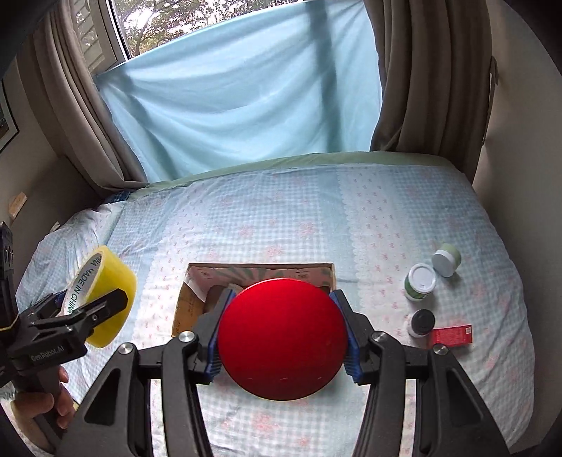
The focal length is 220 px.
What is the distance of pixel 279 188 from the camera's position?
2.200 ft

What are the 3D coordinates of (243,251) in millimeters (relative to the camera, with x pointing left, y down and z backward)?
(98, 33, -560)

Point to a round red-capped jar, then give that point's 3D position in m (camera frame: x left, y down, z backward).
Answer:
[281,316], at (0.000, 0.031, -0.081)

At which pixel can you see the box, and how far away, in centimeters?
[260, 272], 42.7 centimeters

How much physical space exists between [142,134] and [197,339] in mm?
1235

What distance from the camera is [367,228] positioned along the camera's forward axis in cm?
52.0

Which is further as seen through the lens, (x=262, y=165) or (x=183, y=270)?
(x=262, y=165)

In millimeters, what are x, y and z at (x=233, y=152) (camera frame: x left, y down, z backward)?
(233, -430, -986)

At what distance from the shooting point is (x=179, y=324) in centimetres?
38.4

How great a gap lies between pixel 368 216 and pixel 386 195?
103 millimetres

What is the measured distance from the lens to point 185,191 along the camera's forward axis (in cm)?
77.4

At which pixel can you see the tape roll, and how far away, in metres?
[105, 267], 0.137 metres

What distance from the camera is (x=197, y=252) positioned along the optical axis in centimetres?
59.0

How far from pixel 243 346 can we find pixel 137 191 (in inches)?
45.04

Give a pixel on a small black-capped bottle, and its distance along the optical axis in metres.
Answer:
[422, 322], 0.324 metres

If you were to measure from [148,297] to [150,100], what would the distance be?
2.946 feet

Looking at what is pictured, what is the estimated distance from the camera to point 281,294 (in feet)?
0.283

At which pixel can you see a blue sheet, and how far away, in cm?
(246, 105), 79.7 cm

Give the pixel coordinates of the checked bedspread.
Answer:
(369,218)

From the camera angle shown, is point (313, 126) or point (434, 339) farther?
point (313, 126)

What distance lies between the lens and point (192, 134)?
0.907 meters

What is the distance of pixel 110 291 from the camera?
0.435ft

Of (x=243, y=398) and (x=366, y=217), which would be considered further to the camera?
(x=366, y=217)
